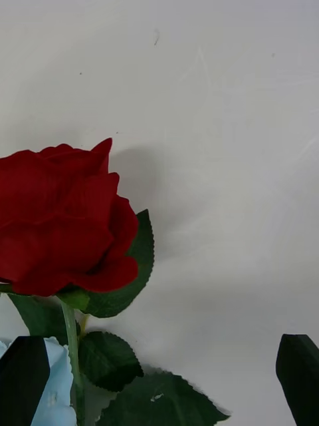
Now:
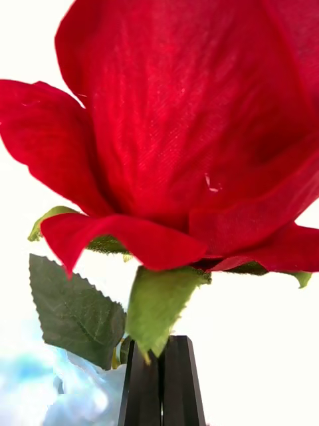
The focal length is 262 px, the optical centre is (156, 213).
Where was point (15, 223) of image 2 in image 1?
out of view
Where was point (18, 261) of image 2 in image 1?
out of view
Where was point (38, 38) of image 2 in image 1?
out of view
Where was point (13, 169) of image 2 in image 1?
out of view
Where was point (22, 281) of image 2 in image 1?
out of view
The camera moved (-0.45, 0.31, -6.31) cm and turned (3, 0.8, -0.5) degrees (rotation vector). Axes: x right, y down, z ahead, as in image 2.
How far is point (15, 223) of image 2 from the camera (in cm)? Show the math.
Match in image 1: out of view, so can't triangulate
Estimated depth ≈ 22.4 cm
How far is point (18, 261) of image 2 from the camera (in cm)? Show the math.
Match in image 1: out of view, so can't triangulate
Estimated depth ≈ 23.0 cm
